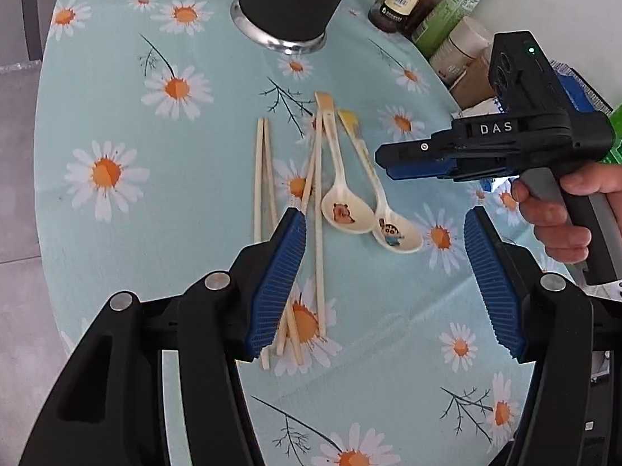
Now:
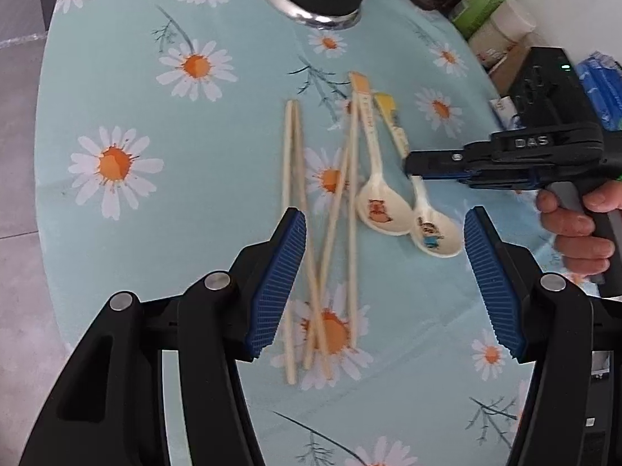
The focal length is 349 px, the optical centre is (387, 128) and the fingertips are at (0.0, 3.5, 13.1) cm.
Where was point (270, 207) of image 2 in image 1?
[245, 213]
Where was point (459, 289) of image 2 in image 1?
[423, 284]
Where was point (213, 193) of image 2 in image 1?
[193, 199]
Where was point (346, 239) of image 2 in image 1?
[313, 238]
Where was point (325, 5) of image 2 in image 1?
[292, 31]
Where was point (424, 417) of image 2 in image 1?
[396, 405]
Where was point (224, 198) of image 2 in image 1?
[203, 204]
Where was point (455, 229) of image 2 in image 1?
[414, 229]
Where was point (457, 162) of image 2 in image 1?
[425, 152]
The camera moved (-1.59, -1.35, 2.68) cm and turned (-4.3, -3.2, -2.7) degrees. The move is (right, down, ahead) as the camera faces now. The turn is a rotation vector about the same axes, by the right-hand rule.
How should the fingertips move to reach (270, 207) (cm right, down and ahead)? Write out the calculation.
Match in image 1: (245, 213)
Lens distortion: noticeable, but triangulation still works here
With the camera's turn undone = (245, 213) rotated by (4.3, 3.2, 2.7) degrees = (266, 178)
Shift in y = 178 - 207 = -29 px
Pixels from centre = 178 - 128 = 50 px
Depth = (focal length × move down - pixels from centre × move ahead) / shift = (349 × (-1.35) - 50 × 2.68) / (-29) = (-471.15 - 134) / (-29) = -605.15 / (-29) = 20.9 cm
Right of the camera ≈ -7.5 cm
Down from the camera ≈ 5.1 cm
From the fingertips = (right, down, depth) - fingertips = (-7.5, 5.1, 20.9) - (0.0, 3.5, 13.1) = (-7.5, 1.6, 7.8) cm
Would the fingertips close on that exact spot? no
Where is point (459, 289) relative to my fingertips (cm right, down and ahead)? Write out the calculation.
Match in image 1: (423, 284)
Lens distortion: noticeable, but triangulation still works here
With the camera's turn undone = (423, 284) rotated by (4.3, 3.2, 2.7) degrees = (435, 256)
Shift in y = 256 - 289 = -33 px
Pixels from centre = 256 - 128 = 128 px
Depth = (focal length × move down - pixels from centre × move ahead) / shift = (349 × (-1.35) - 128 × 2.68) / (-33) = (-471.15 - 343.04) / (-33) = -814.19 / (-33) = 24.7 cm
Right of the camera ≈ 5.5 cm
Down from the camera ≈ 12.5 cm
From the fingertips = (right, down, depth) - fingertips = (5.5, 12.5, 24.7) - (0.0, 3.5, 13.1) = (5.5, 9.0, 11.6) cm
Would the fingertips close on that exact spot? no
